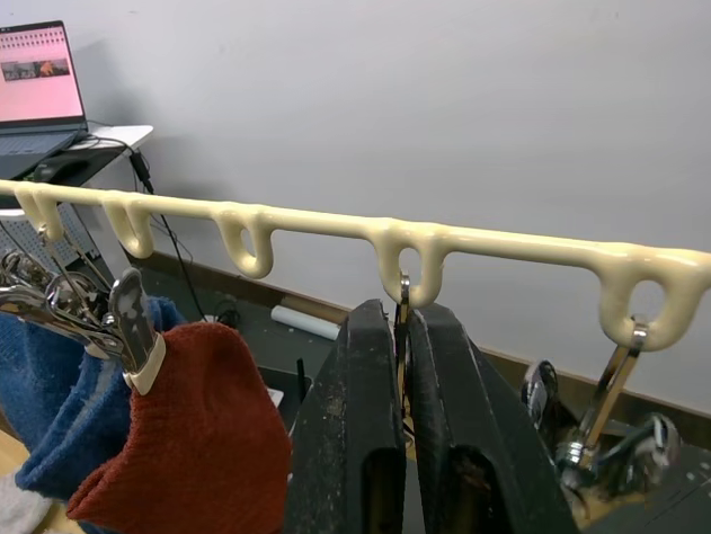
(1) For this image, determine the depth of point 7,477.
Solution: About 334 millimetres from the camera.
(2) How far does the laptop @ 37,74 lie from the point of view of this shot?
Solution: 961 millimetres from the camera.
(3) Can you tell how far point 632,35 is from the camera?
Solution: Roughly 608 millimetres.
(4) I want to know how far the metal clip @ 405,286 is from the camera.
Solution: Estimated at 95 millimetres.
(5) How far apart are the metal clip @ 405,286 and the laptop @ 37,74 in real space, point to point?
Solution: roughly 1202 millimetres
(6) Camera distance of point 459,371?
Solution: The depth is 71 millimetres.
